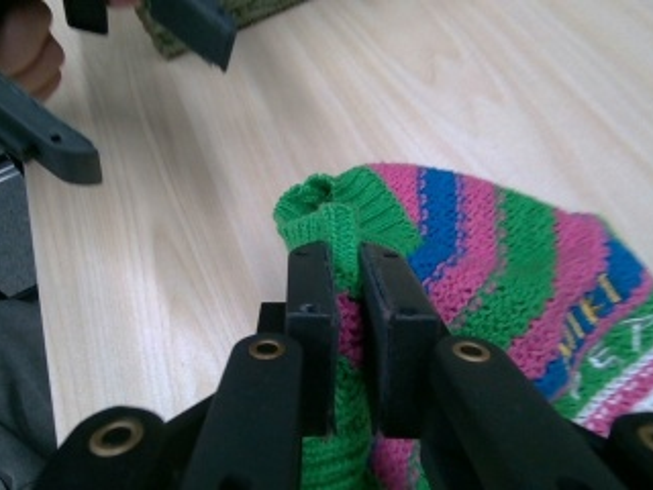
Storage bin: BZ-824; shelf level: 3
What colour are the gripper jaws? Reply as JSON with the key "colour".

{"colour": "black"}

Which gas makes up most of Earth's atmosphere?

Nitrogen makes up most of Earth's atmosphere.

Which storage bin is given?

Bin BZ-824

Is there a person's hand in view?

Yes, part of a hand is visible at the upper left.

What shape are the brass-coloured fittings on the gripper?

They are round rings.

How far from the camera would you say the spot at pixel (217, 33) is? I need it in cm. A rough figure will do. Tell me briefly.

Roughly 18cm.

